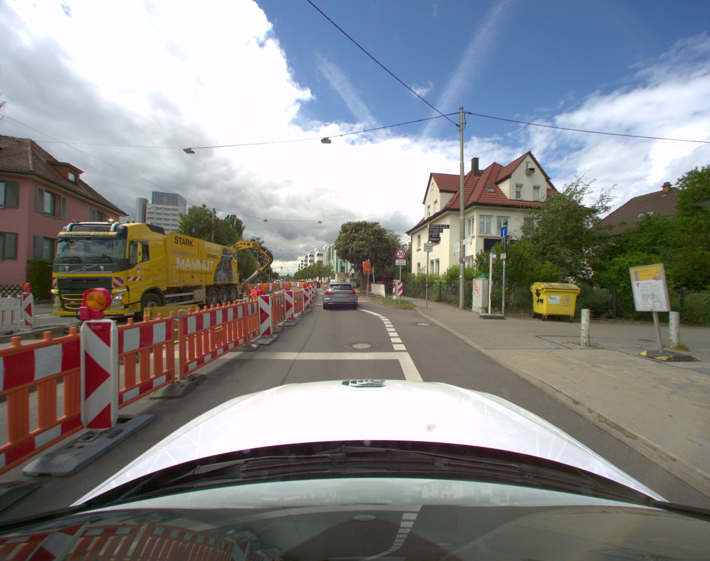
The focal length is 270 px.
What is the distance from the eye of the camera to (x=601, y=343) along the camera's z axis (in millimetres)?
5939

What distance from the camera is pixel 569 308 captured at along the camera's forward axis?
980 centimetres

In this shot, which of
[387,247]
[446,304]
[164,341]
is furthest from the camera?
[387,247]

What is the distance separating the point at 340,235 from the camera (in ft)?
88.1

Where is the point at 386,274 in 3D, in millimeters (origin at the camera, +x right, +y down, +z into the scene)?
(3451, -519, 33947)

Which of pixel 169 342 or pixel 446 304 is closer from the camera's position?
pixel 169 342

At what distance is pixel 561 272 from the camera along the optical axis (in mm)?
12310

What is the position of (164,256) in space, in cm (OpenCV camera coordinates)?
(-820, -91, 1113)

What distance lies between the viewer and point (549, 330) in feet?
24.9

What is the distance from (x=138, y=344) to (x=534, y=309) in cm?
1229

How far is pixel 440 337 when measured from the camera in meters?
6.96

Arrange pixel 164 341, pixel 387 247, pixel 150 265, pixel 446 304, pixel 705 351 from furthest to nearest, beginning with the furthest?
pixel 387 247 > pixel 446 304 > pixel 150 265 > pixel 705 351 > pixel 164 341

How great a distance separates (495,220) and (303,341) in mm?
19822

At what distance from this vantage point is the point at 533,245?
12.7m

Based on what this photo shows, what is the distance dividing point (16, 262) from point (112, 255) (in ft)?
40.4

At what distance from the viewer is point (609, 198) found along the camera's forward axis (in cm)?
1149

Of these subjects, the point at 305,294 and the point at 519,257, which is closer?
the point at 519,257

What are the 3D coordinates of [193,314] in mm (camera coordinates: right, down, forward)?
(-2619, 557, 4171)

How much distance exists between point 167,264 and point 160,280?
0.85 meters

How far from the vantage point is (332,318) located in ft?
35.1

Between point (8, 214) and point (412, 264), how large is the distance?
31.2 meters

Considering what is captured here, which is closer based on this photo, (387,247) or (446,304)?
(446,304)

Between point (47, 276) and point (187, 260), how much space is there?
9.62m
